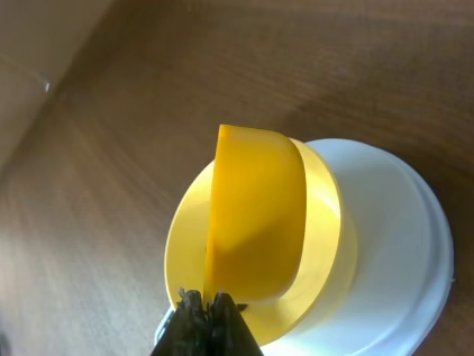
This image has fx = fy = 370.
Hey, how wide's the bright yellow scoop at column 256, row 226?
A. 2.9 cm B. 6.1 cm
A
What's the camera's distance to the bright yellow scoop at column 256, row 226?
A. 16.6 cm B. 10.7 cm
B
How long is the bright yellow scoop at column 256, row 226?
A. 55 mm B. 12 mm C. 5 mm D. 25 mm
A
